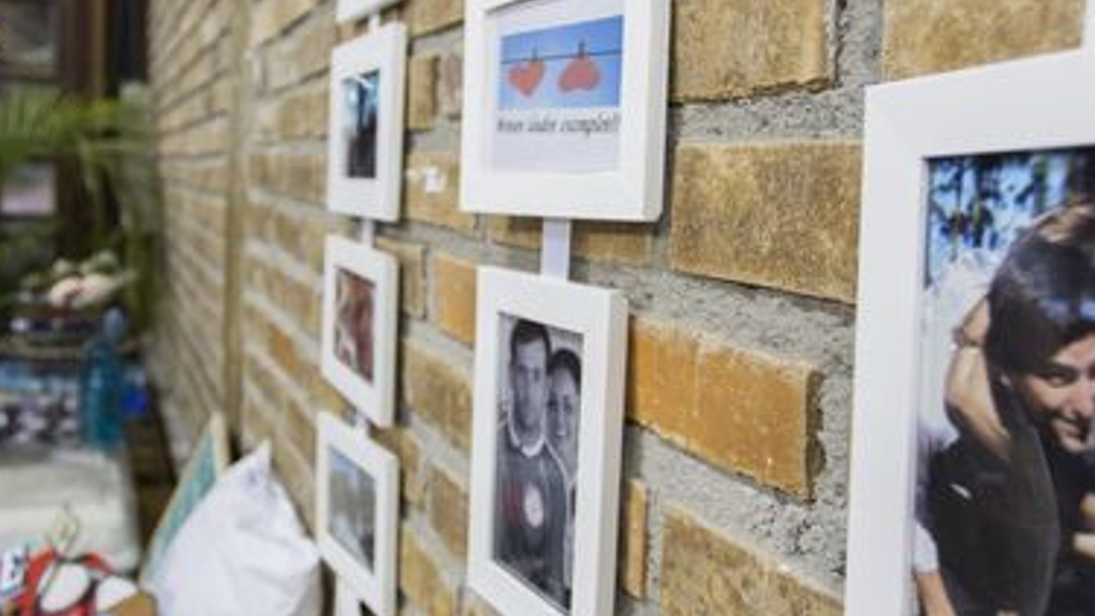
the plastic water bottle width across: 0.06 metres
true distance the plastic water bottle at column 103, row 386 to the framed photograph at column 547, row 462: 1.42 metres
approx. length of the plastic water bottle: 0.21 metres
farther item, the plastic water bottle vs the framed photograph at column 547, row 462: the plastic water bottle
